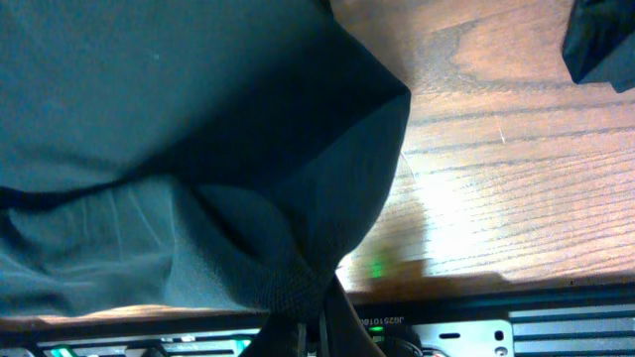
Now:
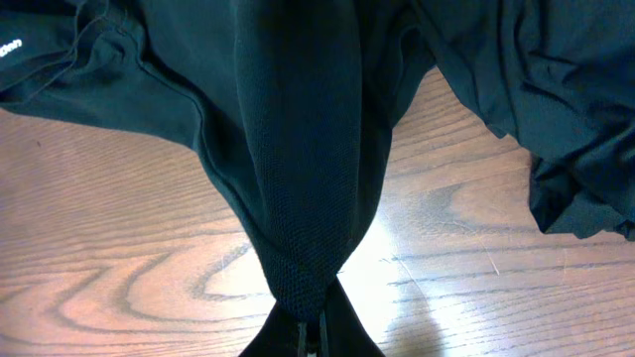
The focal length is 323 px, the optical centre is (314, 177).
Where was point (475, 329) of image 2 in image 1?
[467, 208]
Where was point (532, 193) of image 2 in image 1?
[570, 32]
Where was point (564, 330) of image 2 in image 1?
[565, 206]
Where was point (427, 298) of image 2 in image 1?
[415, 174]
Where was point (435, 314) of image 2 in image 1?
[422, 193]
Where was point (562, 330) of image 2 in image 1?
[563, 206]
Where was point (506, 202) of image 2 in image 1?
[531, 47]
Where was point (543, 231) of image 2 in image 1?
[576, 82]
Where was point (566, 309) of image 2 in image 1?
[574, 183]
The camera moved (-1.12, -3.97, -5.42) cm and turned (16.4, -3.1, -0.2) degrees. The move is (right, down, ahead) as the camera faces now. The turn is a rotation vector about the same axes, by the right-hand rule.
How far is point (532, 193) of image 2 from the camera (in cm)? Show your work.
In image 1: (570, 32)
Lens distortion: small
With the camera's turn undone = (570, 32) rotated by (-16.4, 3.1, 0.2) degrees = (577, 130)
Shift in y = 130 − 193 = -63 px
Pixels from centre = 130 − 177 = -47 px
Depth = (focal length × move down − pixels from centre × move ahead) / shift = (323 × (-3.97) − (-47) × (-5.42)) / (-63) = (-1282.31 − 254.74) / (-63) = -1537.05 / (-63) = 24.4 cm
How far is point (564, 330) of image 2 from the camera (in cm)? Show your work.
In image 1: (565, 206)
Lens distortion: small
With the camera's turn undone = (565, 206) rotated by (-16.4, 3.1, 0.2) degrees = (614, 309)
Shift in x = 614 − 564 = 50 px
Pixels from centre = 614 − 314 = 300 px
Depth = (focal length × move right − pixels from centre × move ahead) / shift = (323 × (-1.12) − 300 × (-5.42)) / 50 = (-361.76 − (-1626)) / 50 = 1264.24 / 50 = 25.3 cm
